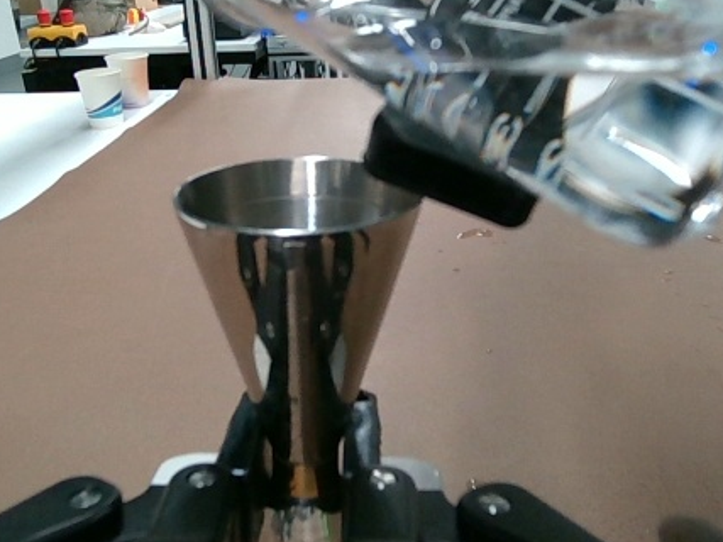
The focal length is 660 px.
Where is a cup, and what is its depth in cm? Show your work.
Pixel: (131, 63)
Endpoints: (125, 52), (129, 106)
Span in pixels = √((129 - 125)² + (106 - 52)²) = 54 px
Actual span ≈ 9.1 cm
Distance from the camera = focal length · actual span / span in pixels = 660 · 9.1 / 54 = 111.2 cm
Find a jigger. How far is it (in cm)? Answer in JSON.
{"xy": [297, 239], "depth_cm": 10.4}
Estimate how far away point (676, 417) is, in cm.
36.0
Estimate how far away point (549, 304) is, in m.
0.474
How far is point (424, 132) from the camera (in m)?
0.117
